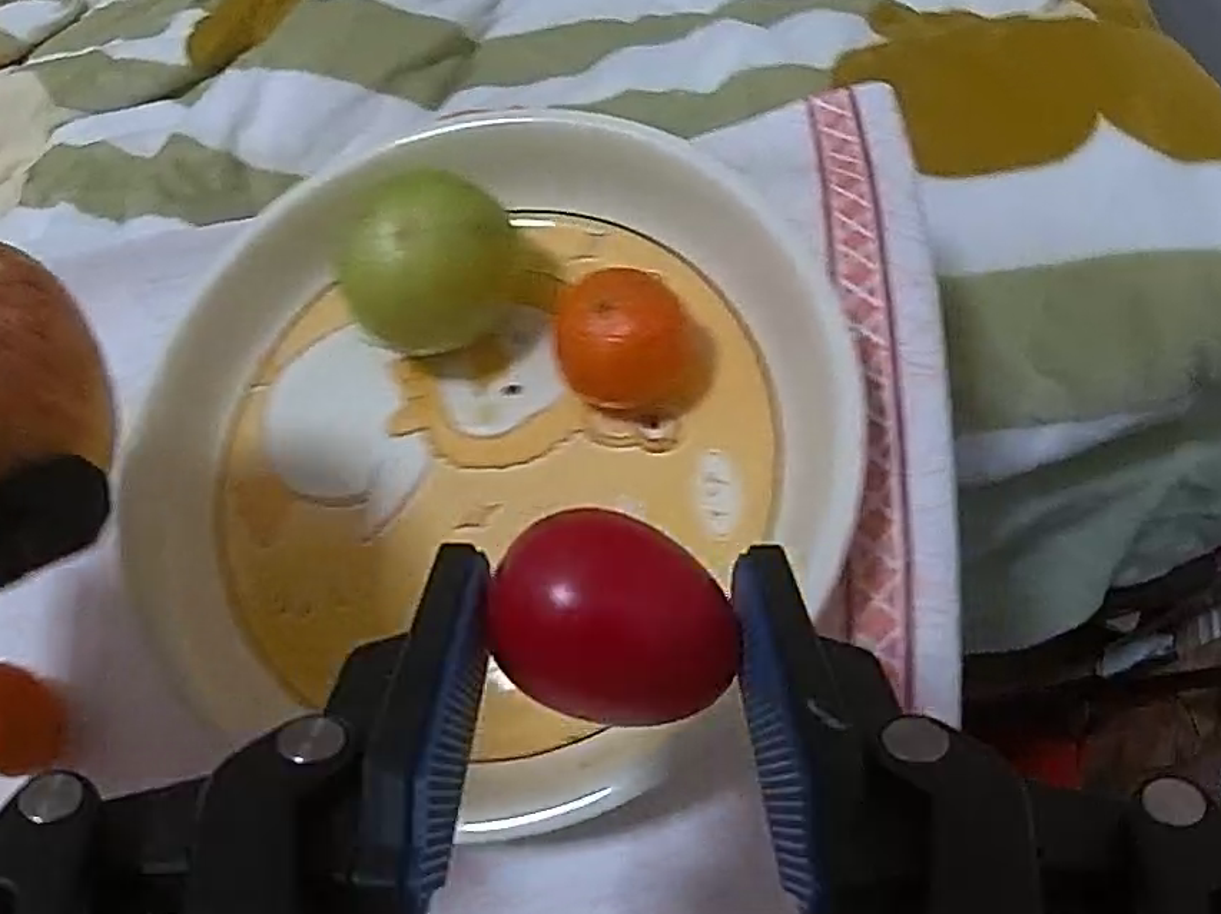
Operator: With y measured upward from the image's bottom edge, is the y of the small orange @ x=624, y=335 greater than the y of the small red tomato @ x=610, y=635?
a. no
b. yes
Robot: b
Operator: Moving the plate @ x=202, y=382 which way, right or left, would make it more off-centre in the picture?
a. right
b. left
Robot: b
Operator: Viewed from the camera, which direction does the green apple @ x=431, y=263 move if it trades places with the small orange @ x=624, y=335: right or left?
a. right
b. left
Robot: a
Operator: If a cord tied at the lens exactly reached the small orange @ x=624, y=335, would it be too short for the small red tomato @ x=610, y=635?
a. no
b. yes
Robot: a
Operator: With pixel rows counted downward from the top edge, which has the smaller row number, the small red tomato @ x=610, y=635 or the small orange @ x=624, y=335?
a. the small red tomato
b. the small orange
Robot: b
